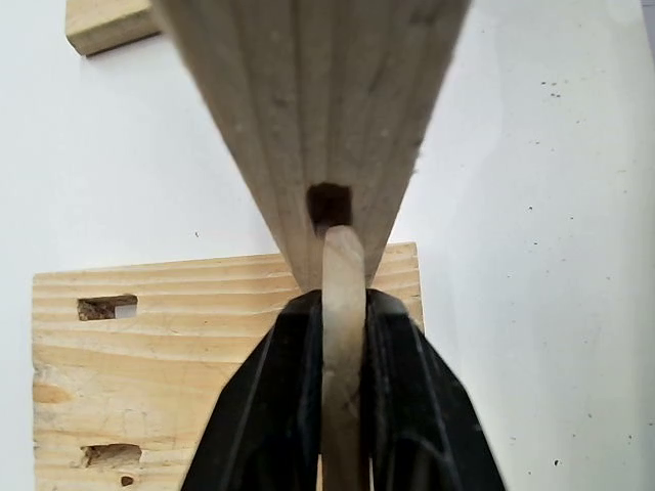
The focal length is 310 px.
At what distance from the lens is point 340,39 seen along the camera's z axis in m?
0.04

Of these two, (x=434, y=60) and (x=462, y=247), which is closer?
(x=434, y=60)

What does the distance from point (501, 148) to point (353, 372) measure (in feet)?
0.67

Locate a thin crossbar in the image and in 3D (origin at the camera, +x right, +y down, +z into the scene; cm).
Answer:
(343, 308), at (0.1, 0.9, 7.6)

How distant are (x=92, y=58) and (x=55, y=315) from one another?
0.20 meters

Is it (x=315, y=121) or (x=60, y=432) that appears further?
(x=60, y=432)

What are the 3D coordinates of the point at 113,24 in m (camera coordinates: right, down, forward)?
(-0.159, -0.174, 0.216)

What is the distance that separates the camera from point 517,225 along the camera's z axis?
0.20 meters

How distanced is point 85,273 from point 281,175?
167mm

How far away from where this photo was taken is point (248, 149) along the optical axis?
0.06 meters

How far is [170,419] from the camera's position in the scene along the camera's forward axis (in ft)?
0.49

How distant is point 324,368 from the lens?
7.3 cm

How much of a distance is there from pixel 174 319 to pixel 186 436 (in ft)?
0.18

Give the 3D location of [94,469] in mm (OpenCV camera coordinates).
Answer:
(-121, 99, 153)

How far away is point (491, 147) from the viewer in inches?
8.28

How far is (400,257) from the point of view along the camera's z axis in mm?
139

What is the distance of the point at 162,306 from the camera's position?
16.0 centimetres

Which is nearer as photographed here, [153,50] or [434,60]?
[434,60]
